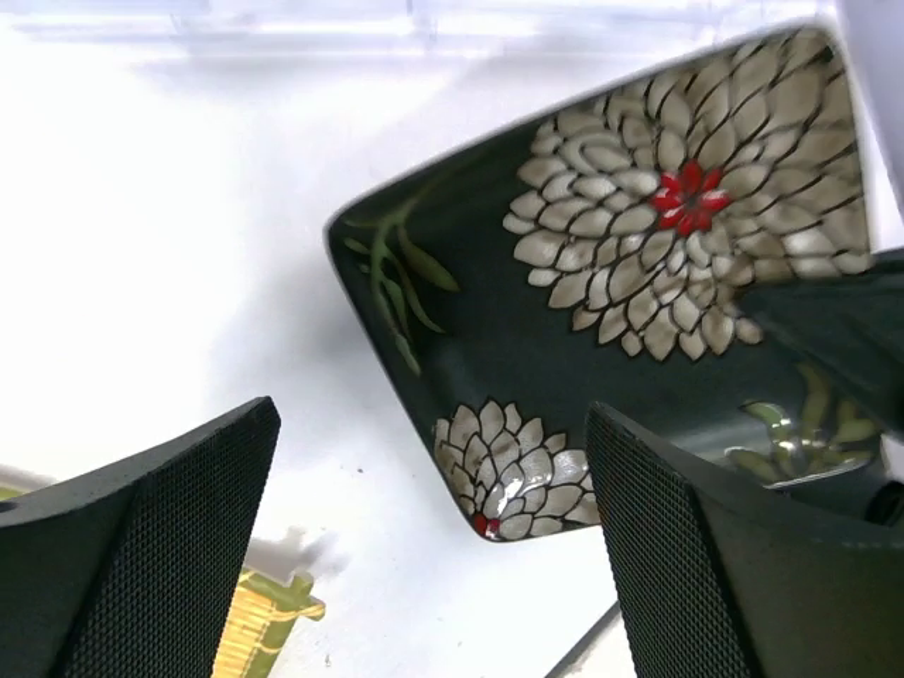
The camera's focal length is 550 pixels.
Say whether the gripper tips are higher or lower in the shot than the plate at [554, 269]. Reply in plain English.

The gripper tips are lower in the shot.

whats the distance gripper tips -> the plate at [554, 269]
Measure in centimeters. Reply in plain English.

The separation between the fingertips and the plate at [554, 269] measures 9.8 centimetres.

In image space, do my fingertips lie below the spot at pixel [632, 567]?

No.

